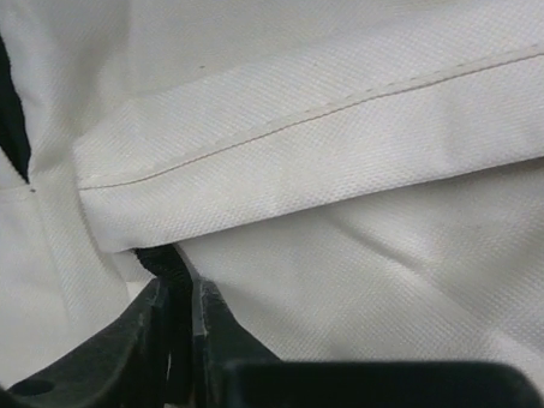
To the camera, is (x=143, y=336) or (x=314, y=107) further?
(x=314, y=107)

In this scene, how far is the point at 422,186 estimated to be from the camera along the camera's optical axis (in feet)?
0.44

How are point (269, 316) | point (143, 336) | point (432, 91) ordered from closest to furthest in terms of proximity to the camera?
point (143, 336), point (432, 91), point (269, 316)

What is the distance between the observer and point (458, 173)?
0.12 m

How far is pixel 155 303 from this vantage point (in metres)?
0.12

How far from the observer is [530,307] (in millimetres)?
129

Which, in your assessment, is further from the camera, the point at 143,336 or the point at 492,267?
the point at 492,267

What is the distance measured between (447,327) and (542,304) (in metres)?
0.02

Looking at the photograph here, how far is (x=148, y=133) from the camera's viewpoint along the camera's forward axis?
0.14 meters

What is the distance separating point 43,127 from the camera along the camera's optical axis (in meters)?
0.15

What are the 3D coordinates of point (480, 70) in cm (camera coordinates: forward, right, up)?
(11.9, 4.4, 2.8)

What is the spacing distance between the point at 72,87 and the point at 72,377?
0.352ft

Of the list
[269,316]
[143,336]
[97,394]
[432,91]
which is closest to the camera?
[97,394]

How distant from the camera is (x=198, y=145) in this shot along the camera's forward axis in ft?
0.43

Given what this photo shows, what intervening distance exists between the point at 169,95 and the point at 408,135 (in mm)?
63

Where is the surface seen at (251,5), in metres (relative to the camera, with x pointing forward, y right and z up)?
(0.148, -0.006, 0.056)

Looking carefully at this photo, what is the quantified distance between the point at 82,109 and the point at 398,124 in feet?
0.31

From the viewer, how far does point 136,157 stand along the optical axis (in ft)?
0.45

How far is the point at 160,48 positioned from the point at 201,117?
3.4 cm

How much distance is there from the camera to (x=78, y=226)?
0.16 metres

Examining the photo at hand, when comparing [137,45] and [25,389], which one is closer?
[25,389]

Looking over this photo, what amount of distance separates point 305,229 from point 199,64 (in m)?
0.06

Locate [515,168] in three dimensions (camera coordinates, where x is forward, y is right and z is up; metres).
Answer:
(0.129, 0.056, 0.008)
